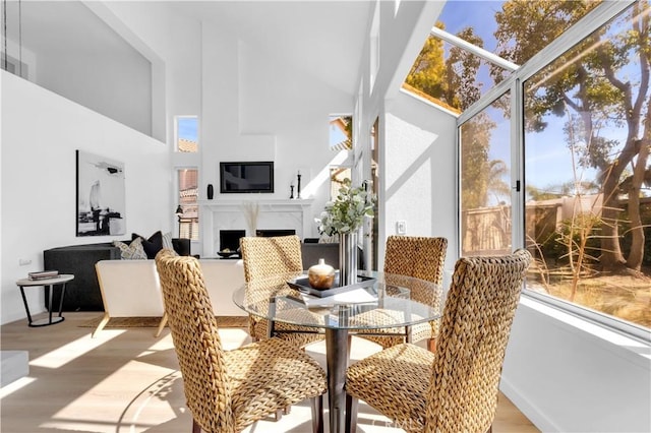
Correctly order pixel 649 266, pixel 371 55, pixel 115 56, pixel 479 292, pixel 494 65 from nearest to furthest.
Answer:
1. pixel 479 292
2. pixel 649 266
3. pixel 494 65
4. pixel 371 55
5. pixel 115 56

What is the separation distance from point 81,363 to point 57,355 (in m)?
0.34

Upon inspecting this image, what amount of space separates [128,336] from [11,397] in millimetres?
1088

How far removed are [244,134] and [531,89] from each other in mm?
6236

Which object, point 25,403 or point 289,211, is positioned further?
point 289,211

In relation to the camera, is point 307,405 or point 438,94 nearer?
point 307,405

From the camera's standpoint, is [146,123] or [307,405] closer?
[307,405]

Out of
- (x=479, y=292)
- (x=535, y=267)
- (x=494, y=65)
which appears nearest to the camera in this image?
(x=479, y=292)

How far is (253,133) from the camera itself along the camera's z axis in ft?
24.7

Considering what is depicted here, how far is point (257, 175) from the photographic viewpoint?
7.40m

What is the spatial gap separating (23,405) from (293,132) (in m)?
6.28

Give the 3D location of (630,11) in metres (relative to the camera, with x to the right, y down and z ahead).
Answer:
(1.19, -0.80, 1.35)

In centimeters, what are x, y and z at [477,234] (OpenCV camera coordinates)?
(125, 15, 284)

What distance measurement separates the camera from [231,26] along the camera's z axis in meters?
7.07

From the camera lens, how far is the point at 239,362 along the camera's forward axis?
4.89 feet

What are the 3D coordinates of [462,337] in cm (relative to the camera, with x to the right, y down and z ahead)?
(41, 36, 103)

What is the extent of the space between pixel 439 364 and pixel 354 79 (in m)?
6.44

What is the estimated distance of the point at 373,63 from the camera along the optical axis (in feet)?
14.2

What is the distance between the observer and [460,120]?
308cm

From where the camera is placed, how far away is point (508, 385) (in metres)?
2.10

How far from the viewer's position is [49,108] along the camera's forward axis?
443 centimetres

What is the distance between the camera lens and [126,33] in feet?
19.6

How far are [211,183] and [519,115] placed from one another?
6.34 meters
